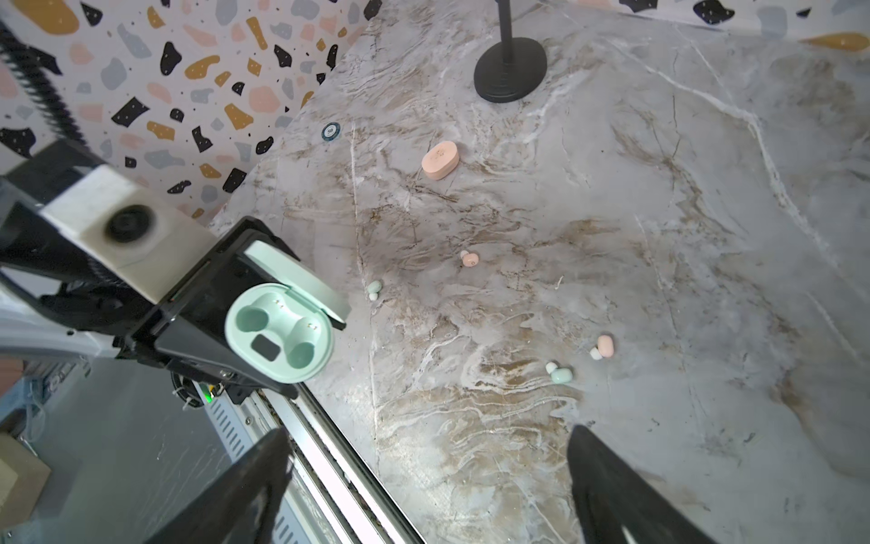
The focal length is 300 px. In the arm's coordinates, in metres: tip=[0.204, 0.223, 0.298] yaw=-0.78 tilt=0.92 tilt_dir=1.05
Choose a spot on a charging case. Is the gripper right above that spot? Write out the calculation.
Charging case: at (280, 334)
Spot straight below the gripper: (507, 419)
Error right in the picture ≈ -0.091 m
Error up in the picture ≈ 0.045 m
Picture right, in the arm's axes = (cos(yaw), sin(yaw)) = (cos(-0.78), sin(-0.78)) = (0.711, -0.703)
Picture up, in the arm's axes = (-sin(yaw), cos(yaw)) = (0.703, 0.711)
Move = error right × picture right + error up × picture up = -0.091 × (0.711, -0.703) + 0.045 × (0.703, 0.711) = (-0.033, 0.096) m
Goal = tip + move = (0.204, 0.223) + (-0.033, 0.096) = (0.171, 0.319) m
Length of the move = √((-0.033)² + 0.096²) = 0.102 m
Lined up (within 0.02 m)? 0.102 ≥ 0.02, so no
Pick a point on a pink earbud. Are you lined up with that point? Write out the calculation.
Pink earbud: at (469, 258)
Spot straight below the gripper: (507, 419)
Error right in the picture ≈ -0.027 m
Error up in the picture ≈ 0.184 m
Picture right, in the arm's axes = (cos(yaw), sin(yaw)) = (cos(-0.78), sin(-0.78)) = (0.711, -0.703)
Picture up, in the arm's axes = (-sin(yaw), cos(yaw)) = (0.703, 0.711)
Move = error right × picture right + error up × picture up = -0.027 × (0.711, -0.703) + 0.184 × (0.703, 0.711) = (0.110, 0.150) m
Goal = tip + move = (0.204, 0.223) + (0.110, 0.150) = (0.314, 0.373) m
Length of the move = √(0.110² + 0.150²) = 0.186 m
Lined up (within 0.02 m)? 0.186 ≥ 0.02, so no
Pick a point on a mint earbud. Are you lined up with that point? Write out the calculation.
Mint earbud: at (374, 288)
Spot straight below the gripper: (507, 419)
Error right in the picture ≈ -0.167 m
Error up in the picture ≈ 0.162 m
Picture right, in the arm's axes = (cos(yaw), sin(yaw)) = (cos(-0.78), sin(-0.78)) = (0.711, -0.703)
Picture up, in the arm's axes = (-sin(yaw), cos(yaw)) = (0.703, 0.711)
Move = error right × picture right + error up × picture up = -0.167 × (0.711, -0.703) + 0.162 × (0.703, 0.711) = (-0.005, 0.233) m
Goal = tip + move = (0.204, 0.223) + (-0.005, 0.233) = (0.199, 0.456) m
Length of the move = √((-0.005)² + 0.233²) = 0.233 m
Lined up (within 0.02 m)? 0.233 ≥ 0.02, so no
